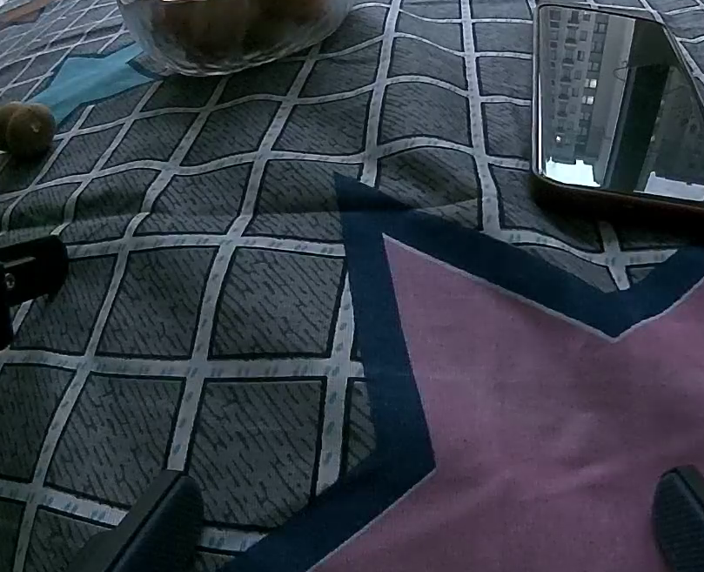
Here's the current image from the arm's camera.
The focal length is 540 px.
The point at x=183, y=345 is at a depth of 14.3 cm.
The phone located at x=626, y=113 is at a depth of 17.8 cm.
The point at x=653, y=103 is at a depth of 18.1 cm.
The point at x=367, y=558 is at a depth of 10.2 cm.
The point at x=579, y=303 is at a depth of 13.2 cm.
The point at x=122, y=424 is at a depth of 13.0 cm.
